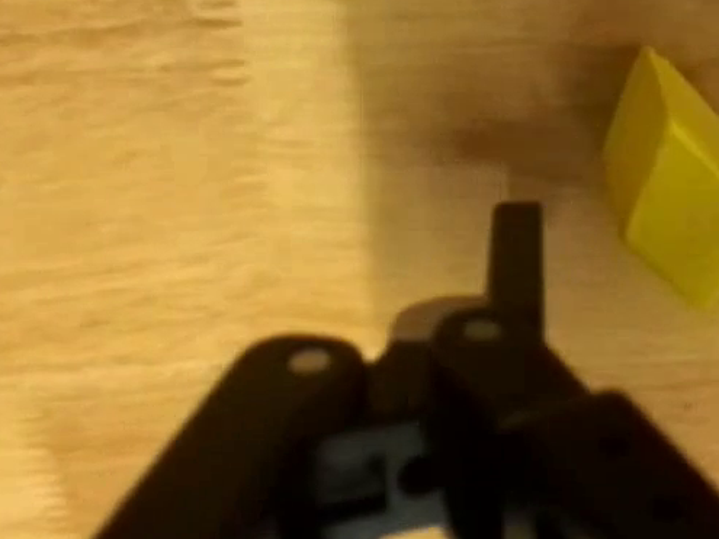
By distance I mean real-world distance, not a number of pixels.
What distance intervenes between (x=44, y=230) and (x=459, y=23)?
0.080m

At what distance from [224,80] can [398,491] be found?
0.080 meters

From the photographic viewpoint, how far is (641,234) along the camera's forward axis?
0.147 m

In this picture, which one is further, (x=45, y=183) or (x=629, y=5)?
(x=45, y=183)

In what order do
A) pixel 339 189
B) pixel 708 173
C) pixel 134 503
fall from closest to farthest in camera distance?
1. pixel 134 503
2. pixel 708 173
3. pixel 339 189

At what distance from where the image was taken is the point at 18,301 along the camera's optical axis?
0.661ft

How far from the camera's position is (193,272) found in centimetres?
19.4

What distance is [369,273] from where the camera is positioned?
0.190 metres

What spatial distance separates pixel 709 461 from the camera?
20.6 cm

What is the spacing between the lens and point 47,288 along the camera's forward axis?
0.654ft

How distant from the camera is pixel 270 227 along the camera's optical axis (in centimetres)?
18.7

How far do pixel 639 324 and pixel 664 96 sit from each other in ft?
0.190

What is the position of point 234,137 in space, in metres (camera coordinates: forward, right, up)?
(0.178, -0.020, 0.022)

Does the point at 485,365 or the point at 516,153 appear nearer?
the point at 485,365

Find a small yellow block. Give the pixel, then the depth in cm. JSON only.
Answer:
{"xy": [686, 186], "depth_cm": 14.2}

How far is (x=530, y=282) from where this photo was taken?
0.444 ft

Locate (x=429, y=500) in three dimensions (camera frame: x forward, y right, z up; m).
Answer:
(0.121, 0.008, -0.025)
